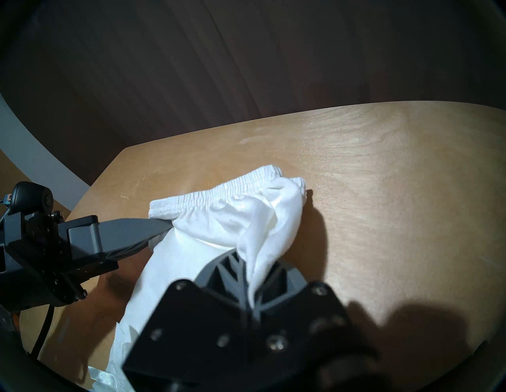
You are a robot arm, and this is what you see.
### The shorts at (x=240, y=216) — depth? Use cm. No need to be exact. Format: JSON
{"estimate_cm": 13}

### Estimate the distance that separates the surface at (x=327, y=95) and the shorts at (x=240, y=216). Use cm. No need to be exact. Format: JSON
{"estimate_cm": 78}

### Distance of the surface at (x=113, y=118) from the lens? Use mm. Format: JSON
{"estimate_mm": 1516}

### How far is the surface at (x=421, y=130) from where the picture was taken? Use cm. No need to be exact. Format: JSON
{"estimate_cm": 13}

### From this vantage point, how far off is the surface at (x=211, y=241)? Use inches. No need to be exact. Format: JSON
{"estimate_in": 6}

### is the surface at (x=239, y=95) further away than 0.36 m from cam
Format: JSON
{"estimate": true}

